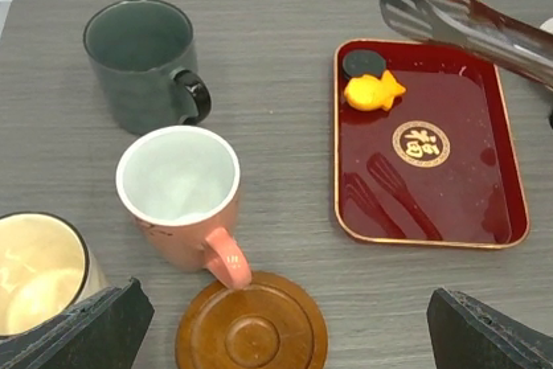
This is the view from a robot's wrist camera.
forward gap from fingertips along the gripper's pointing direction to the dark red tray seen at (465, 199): 24.3 cm
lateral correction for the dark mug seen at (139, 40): 13.7 cm to the left
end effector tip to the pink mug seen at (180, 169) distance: 26.2 cm
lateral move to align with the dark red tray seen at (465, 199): 15.6 cm to the right
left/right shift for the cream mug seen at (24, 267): 18.9 cm to the left
